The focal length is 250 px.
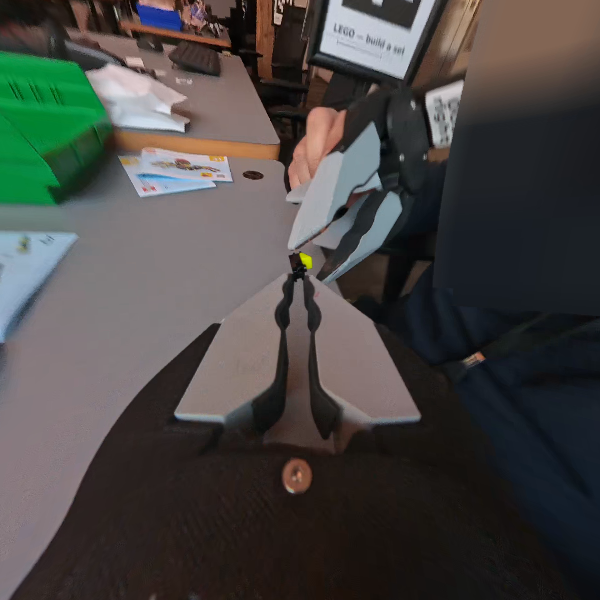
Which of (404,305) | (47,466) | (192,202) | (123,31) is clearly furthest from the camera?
(123,31)

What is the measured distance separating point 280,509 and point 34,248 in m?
0.330

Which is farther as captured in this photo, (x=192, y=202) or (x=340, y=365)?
(x=192, y=202)

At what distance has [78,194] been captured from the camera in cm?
31.4

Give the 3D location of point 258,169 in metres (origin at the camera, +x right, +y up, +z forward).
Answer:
(-0.072, 0.229, 0.444)

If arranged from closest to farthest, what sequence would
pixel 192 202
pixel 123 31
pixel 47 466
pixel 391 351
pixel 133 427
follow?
pixel 133 427, pixel 391 351, pixel 47 466, pixel 192 202, pixel 123 31

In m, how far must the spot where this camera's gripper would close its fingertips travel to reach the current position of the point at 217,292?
0.117

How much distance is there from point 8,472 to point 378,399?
0.644 feet

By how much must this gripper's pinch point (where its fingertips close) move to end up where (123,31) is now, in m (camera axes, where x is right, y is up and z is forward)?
(-3.015, 4.589, 4.158)

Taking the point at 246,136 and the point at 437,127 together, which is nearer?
the point at 437,127

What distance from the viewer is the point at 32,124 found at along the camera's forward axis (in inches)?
14.61

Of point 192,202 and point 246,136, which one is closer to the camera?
point 192,202

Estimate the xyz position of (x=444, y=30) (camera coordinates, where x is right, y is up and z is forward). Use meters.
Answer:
(2.123, 3.968, 3.706)

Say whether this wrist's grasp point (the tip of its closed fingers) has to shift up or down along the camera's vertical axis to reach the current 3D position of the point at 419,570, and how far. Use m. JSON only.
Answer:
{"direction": "down", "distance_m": 0.057}

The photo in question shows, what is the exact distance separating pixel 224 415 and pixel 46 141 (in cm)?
56.3

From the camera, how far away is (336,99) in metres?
1.144

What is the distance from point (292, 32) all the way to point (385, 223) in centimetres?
328.0

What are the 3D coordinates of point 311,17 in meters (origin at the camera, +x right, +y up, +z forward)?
(0.086, 2.060, 1.839)

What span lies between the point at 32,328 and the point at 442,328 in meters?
0.345

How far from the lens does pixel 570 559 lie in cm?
16.7

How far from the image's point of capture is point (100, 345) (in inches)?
7.37

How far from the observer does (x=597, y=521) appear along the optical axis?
6.17 inches

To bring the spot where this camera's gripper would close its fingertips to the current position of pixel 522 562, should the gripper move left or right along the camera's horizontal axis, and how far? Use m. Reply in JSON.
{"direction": "right", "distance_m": 0.037}

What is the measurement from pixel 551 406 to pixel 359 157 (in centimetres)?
21.4

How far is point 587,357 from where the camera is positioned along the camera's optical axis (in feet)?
0.567

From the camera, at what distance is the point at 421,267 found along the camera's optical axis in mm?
686

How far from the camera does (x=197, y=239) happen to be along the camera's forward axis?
0.948ft
